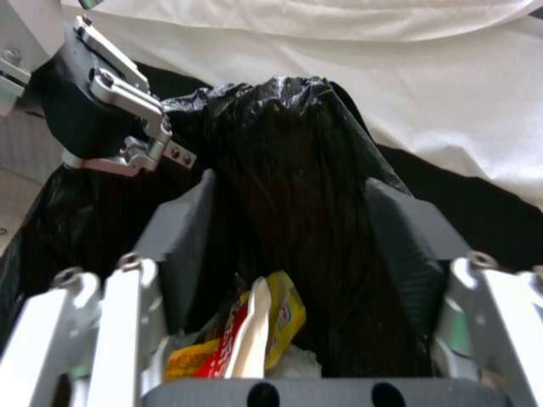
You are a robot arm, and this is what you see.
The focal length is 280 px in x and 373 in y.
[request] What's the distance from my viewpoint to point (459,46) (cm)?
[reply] 40.8 cm
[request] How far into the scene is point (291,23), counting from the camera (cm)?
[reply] 38.6 cm
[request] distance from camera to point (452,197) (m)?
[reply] 0.500 m
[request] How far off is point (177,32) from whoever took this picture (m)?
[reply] 0.402 m
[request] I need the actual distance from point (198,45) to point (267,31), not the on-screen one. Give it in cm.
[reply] 10.6 cm
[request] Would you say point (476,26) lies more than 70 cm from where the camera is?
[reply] No
